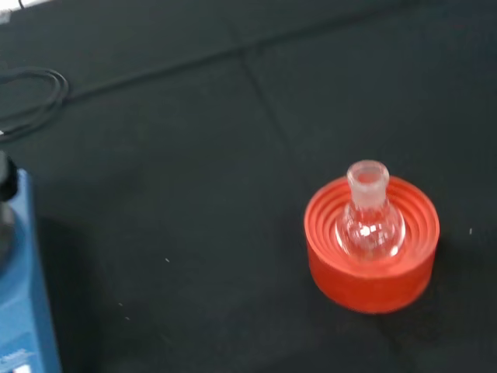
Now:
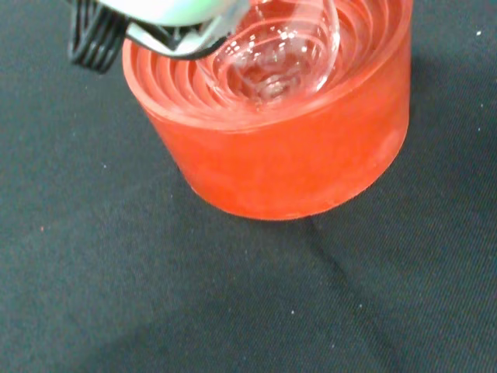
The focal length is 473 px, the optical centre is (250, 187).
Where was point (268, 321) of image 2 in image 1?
[359, 360]
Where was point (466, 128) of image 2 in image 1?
[459, 281]
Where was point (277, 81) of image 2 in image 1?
[373, 249]
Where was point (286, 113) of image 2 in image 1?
[383, 273]
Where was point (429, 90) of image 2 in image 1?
[443, 257]
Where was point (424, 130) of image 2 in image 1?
[438, 278]
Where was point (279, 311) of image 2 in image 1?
[364, 357]
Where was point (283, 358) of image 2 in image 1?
out of view
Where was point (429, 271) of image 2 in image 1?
[434, 349]
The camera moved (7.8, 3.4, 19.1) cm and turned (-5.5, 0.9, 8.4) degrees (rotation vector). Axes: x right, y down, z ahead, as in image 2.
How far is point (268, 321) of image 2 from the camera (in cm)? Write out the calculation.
Same point in image 1: (359, 360)
Lens distortion: small
Corrected for the turn = (359, 360) rotated by (5.5, -0.9, -8.4) degrees = (368, 293)
Disparity in x = 368 - 268 = 100 px
Pixels from centre = 368 - 250 = 118 px
Depth = (focal length * move right - pixels from centre * move ahead) / disparity = (473 * 7.8 - 118 * 19.1) / 100 = (3689.4 - 2253.8) / 100 = 1435.6 / 100 = 14.4 cm
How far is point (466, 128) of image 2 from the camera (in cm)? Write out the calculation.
Same point in image 1: (459, 281)
Lens distortion: small
Corrected for the turn = (459, 281) rotated by (5.5, -0.9, -8.4) degrees = (456, 204)
Disparity in y = 204 - 128 = 76 px
Pixels from centre = 204 - 187 = 17 px
Depth = (focal length * move down - pixels from centre * move ahead) / disparity = (473 * 3.4 - 17 * 19.1) / 76 = (1608.2 - 324.7) / 76 = 1283.5 / 76 = 16.9 cm
